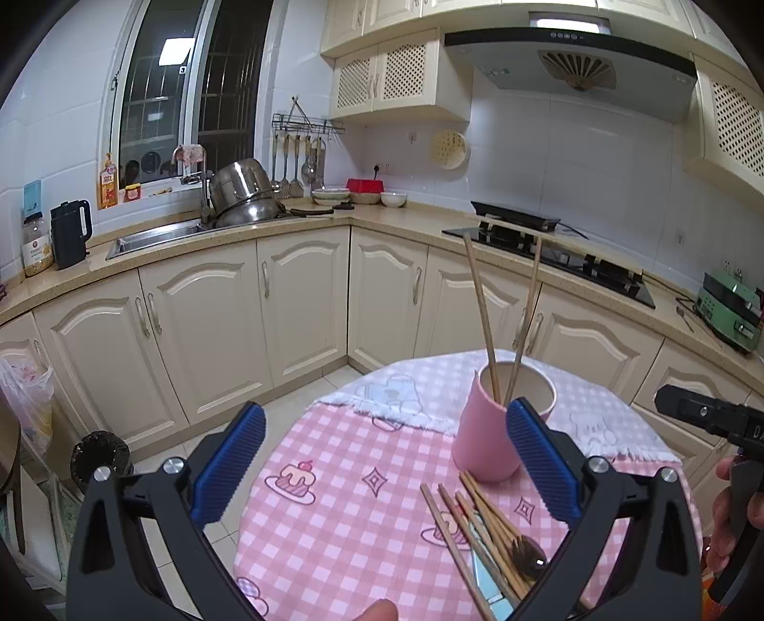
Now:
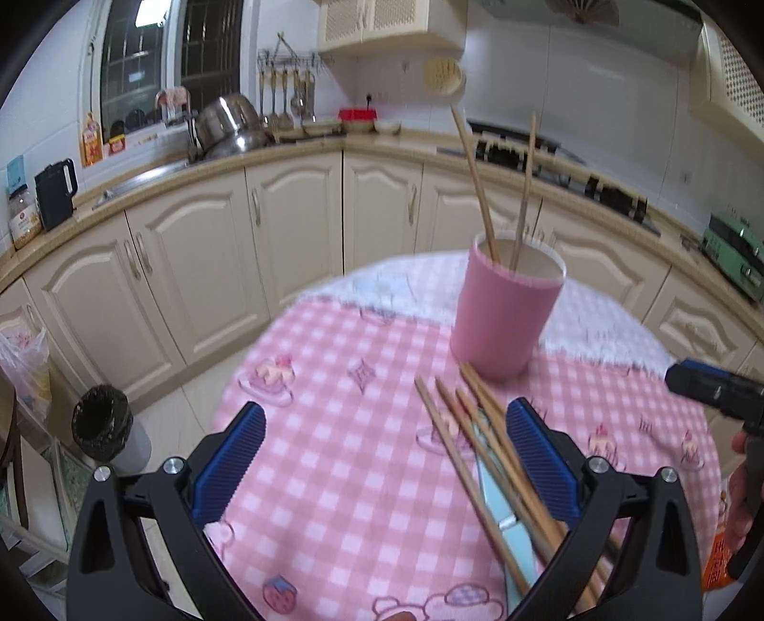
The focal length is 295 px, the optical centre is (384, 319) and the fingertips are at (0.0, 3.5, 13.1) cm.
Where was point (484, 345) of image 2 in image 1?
[481, 458]
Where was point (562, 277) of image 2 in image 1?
[553, 401]
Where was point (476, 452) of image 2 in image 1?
[471, 546]
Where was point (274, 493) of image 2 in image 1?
[302, 577]
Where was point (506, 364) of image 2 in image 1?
[500, 472]
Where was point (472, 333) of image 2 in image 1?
[471, 448]
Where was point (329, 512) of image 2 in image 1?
[349, 593]
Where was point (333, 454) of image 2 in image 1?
[352, 548]
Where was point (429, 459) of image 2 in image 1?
[431, 552]
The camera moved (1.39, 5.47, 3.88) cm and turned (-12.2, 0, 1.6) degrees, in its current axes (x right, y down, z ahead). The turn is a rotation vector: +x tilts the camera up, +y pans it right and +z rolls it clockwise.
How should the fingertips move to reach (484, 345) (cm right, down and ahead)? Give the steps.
Match in image 1: (481, 458)
Lens distortion: too large to triangulate
Estimated depth ≈ 23.6 cm
Right of the camera ≈ 8.4 cm
Down from the camera ≈ 2.2 cm
From the fingertips = (right, down, depth) - fingertips = (8.4, 2.2, 23.6) - (0.0, 3.5, 13.1) = (8.4, -1.3, 10.5) cm
Is that point where the fingertips would close? no
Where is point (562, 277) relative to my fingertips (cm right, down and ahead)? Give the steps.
Match in image 1: (553, 401)
Lens distortion: too large to triangulate
Estimated depth ≈ 19.4 cm
Right of the camera ≈ 13.6 cm
Down from the camera ≈ -3.3 cm
From the fingertips = (right, down, depth) - fingertips = (13.6, -3.3, 19.4) - (0.0, 3.5, 13.1) = (13.6, -6.8, 6.3) cm
Is that point where the fingertips would close? no
